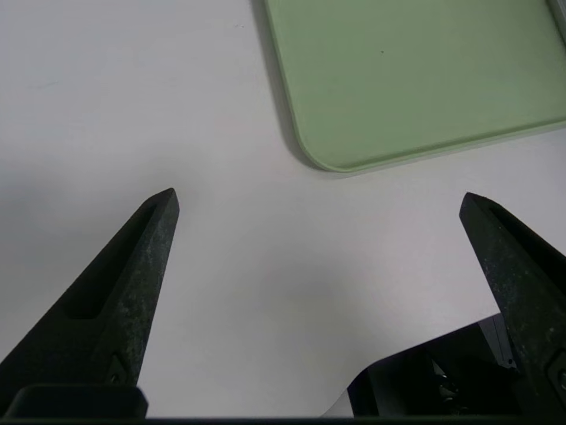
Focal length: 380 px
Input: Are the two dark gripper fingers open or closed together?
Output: Open
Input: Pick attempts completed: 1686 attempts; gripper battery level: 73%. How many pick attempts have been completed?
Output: 1686 attempts
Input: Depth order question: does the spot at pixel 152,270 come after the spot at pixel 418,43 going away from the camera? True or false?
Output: False
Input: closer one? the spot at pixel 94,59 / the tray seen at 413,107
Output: The spot at pixel 94,59, it seems.
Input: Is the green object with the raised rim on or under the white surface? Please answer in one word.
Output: On
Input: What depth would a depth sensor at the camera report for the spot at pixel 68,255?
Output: Maybe 232 mm.
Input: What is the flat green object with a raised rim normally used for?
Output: Holding or carrying items
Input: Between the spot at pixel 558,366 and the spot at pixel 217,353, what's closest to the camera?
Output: The closer one is the spot at pixel 558,366.
